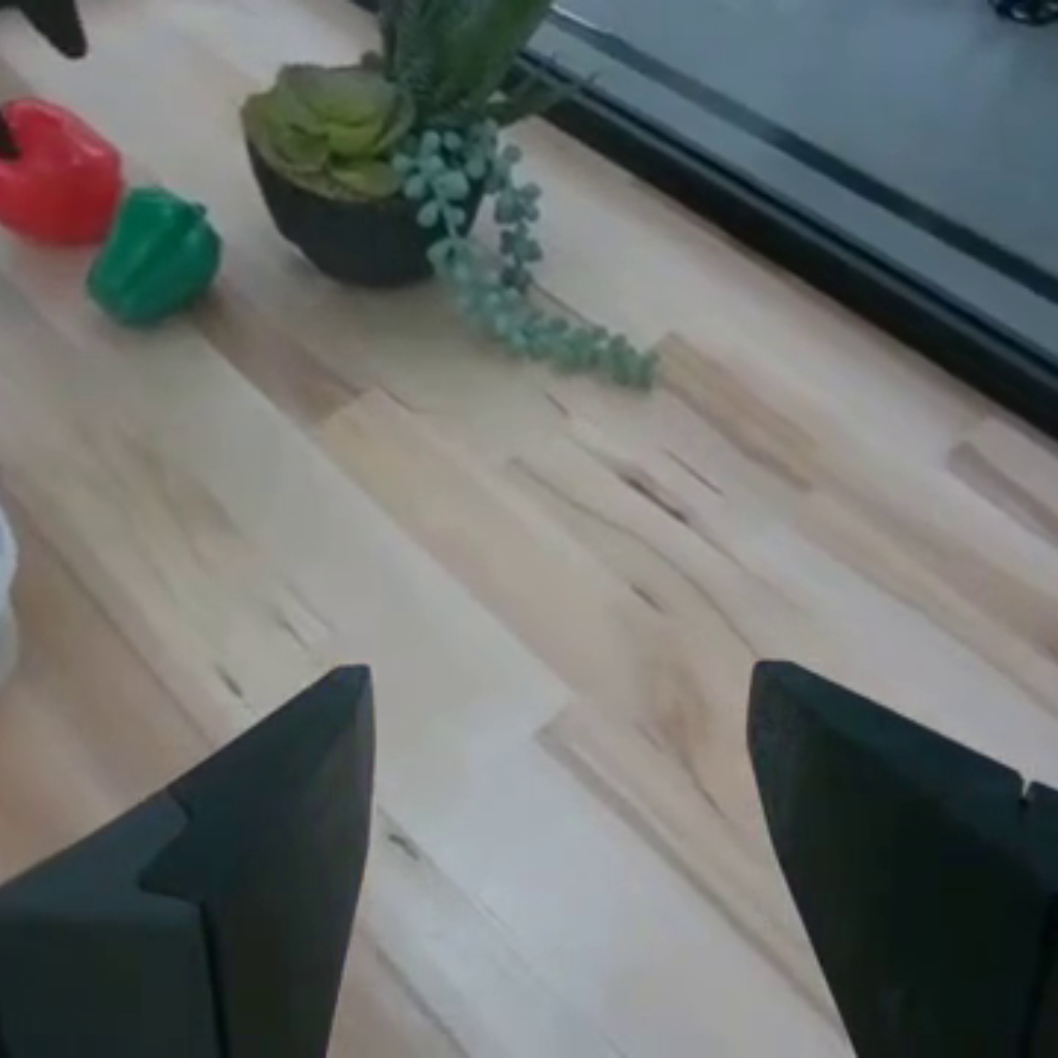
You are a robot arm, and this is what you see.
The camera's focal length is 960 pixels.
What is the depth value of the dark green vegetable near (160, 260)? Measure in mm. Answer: Roughly 375 mm.
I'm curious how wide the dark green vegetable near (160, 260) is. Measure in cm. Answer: Roughly 4.1 cm.
